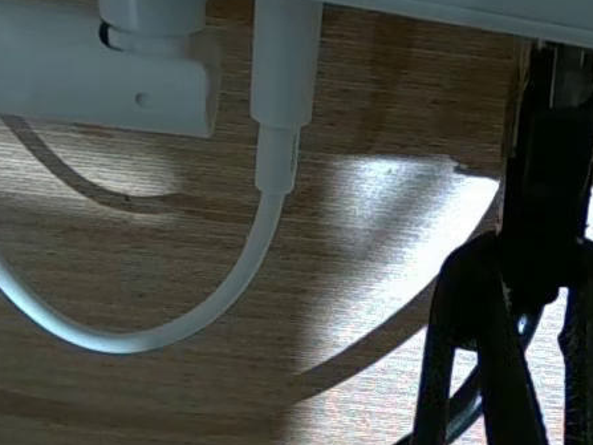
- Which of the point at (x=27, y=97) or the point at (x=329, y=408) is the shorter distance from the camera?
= point at (x=27, y=97)
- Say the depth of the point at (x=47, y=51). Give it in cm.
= 11
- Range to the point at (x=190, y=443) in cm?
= 18
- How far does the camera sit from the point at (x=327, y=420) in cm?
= 17
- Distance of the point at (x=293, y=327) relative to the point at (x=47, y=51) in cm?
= 7
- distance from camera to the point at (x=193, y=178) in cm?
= 15
